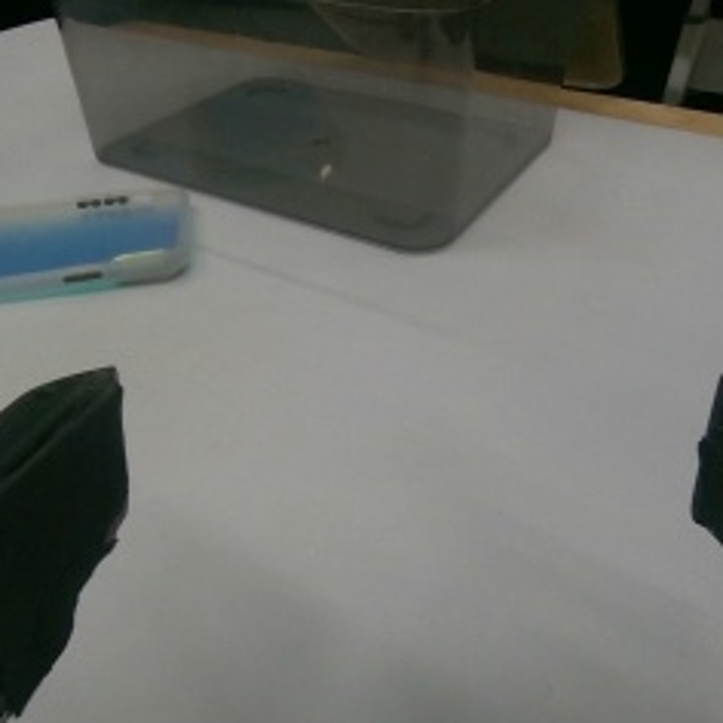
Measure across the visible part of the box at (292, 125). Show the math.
Actual span ≈ 25.4 cm
Endpoints: (87, 125), (552, 125)
Apparent span = 552 − 87 = 465 px
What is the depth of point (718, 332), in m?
0.250
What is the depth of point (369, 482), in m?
0.202
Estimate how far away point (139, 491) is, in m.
0.202
